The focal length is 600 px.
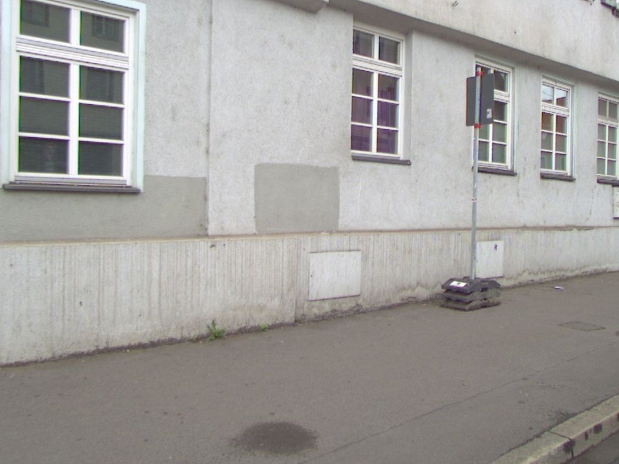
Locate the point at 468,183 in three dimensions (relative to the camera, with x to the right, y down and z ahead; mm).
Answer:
(2307, -681, 8799)

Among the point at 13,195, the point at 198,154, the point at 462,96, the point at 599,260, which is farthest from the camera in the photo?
the point at 599,260

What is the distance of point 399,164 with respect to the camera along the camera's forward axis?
25.6 ft

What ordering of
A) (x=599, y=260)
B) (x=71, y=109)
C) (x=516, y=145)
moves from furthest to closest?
(x=599, y=260), (x=516, y=145), (x=71, y=109)

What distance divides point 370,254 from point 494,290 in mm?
1816

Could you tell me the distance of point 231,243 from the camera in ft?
19.8

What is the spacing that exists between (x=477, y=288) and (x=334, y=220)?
2.08 meters

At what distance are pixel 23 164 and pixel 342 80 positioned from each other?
3.68 metres

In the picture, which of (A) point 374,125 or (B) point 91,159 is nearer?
(B) point 91,159

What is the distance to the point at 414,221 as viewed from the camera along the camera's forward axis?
806 cm

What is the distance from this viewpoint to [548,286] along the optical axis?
376 inches

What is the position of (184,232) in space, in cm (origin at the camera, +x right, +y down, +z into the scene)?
(-122, 0, 587)

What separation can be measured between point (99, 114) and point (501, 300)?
18.1 ft

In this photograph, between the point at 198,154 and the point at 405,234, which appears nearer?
the point at 198,154

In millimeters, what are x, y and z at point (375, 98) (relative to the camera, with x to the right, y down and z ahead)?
(846, -1650, 7685)

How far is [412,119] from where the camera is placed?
314 inches

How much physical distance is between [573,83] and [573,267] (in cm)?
317

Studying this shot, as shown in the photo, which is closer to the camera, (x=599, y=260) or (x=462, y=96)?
(x=462, y=96)

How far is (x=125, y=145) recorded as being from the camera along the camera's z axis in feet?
18.3

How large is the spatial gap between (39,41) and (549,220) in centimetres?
840

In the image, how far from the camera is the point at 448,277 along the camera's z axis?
27.5 feet

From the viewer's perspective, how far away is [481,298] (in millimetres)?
7806

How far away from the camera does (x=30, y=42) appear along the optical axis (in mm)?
4964
